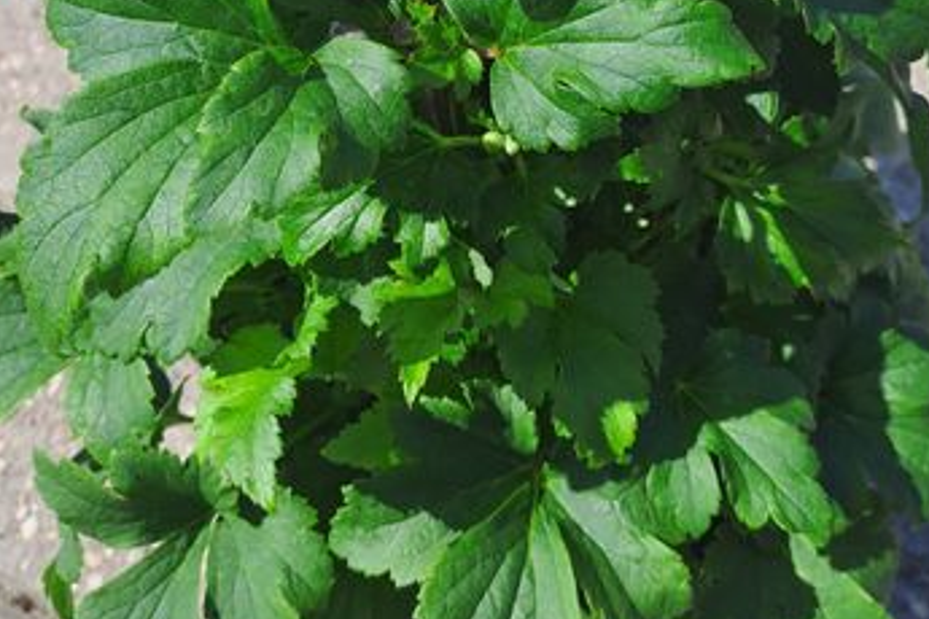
What distance separates the green leaf at <596, 55> from the green foliage at <483, 203> in cm? Format: JSON

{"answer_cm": 5.1}

What's the distance to the green foliage from the camera position in cm? Format: JSON

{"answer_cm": 50.8}

